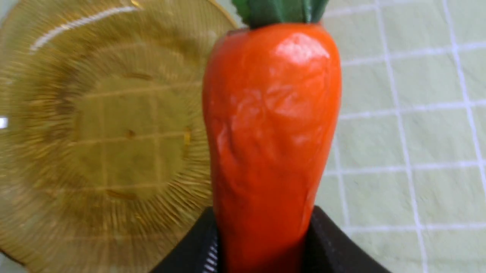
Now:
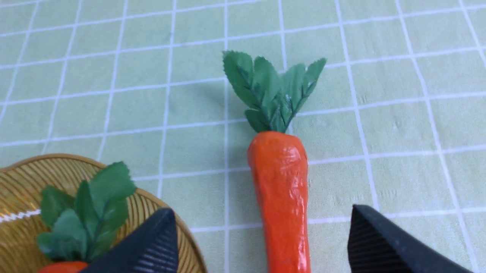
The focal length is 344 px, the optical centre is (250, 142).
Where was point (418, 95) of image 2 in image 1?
out of view
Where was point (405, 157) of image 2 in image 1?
out of view
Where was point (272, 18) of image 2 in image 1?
out of view
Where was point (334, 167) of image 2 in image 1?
out of view
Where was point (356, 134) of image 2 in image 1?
out of view
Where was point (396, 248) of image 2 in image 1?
on the gripper
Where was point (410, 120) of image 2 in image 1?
out of view
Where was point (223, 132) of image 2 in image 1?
out of view
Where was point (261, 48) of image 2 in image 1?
out of view
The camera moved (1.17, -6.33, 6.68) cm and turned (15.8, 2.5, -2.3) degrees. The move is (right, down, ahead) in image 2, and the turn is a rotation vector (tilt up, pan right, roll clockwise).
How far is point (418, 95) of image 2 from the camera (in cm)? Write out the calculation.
In image 1: out of view, so can't triangulate
Depth by eye: about 24.9 cm
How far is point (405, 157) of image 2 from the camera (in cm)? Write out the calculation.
In image 1: out of view, so can't triangulate
Depth by eye: about 23.1 cm
